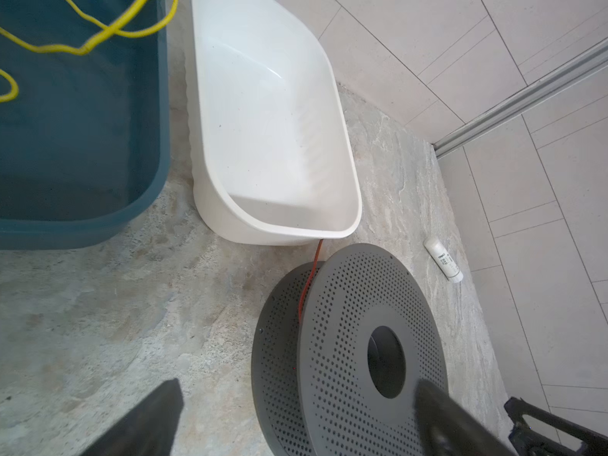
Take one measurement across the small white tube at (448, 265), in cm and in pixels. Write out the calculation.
Physical size: about 10.1 cm
Opposite edges: (428, 238), (459, 281)
Apparent size = sqrt((459 - 428)^2 + (281 - 238)^2) = 53 px
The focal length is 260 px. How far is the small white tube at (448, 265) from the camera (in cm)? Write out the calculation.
Distance from the camera = focal length * physical size / apparent size = 260 * 10.1 / 53 = 49.5 cm
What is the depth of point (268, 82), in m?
0.322
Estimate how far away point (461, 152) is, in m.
0.671
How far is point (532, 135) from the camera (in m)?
0.566
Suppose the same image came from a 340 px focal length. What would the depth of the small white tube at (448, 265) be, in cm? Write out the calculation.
Distance from the camera = focal length * physical size / apparent size = 340 * 10.1 / 53 = 64.8 cm
